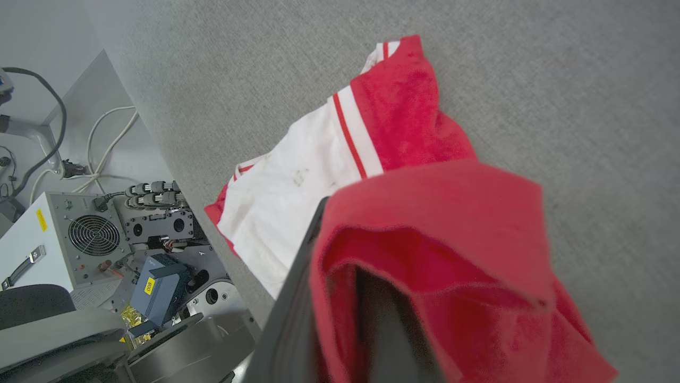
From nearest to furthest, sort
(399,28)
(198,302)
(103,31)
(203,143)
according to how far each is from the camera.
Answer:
(399,28) → (203,143) → (103,31) → (198,302)

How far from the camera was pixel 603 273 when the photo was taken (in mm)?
131

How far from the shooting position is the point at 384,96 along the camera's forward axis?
0.521 feet

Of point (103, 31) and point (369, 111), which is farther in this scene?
point (103, 31)

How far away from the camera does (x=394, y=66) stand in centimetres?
15.8

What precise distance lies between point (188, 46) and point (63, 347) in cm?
27.9

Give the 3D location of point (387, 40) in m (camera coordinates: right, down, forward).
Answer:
(0.033, -0.101, 0.178)

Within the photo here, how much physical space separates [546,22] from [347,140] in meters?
0.140

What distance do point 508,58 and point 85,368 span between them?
399mm

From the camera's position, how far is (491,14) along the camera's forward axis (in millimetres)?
160

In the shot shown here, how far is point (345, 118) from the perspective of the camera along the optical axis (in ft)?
0.535

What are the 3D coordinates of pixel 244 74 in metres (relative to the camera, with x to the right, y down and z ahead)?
(-0.079, -0.095, 0.217)

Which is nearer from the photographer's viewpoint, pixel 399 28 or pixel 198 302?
pixel 399 28

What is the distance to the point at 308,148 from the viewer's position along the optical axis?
6.56 inches

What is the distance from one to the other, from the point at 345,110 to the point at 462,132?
72 millimetres

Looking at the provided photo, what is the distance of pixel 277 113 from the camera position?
203 millimetres

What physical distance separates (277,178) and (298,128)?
36mm

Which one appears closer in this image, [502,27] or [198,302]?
[502,27]

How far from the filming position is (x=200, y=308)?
453 mm

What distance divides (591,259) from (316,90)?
19.6cm

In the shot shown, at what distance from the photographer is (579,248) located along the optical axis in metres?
0.136

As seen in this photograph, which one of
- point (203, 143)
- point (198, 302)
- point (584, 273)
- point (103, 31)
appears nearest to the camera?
point (584, 273)

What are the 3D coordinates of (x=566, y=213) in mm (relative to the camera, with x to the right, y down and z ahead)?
(124, 14, 139)
